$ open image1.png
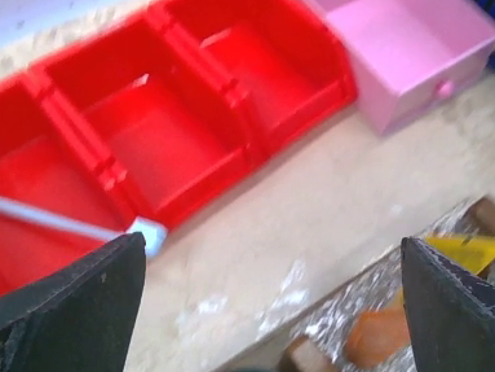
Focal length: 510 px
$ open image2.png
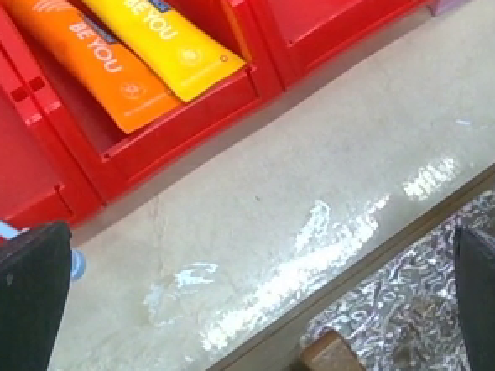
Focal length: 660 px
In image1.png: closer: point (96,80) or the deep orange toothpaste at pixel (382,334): the deep orange toothpaste at pixel (382,334)
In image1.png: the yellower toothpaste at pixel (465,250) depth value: 26.5 cm
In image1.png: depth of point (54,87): 43.1 cm
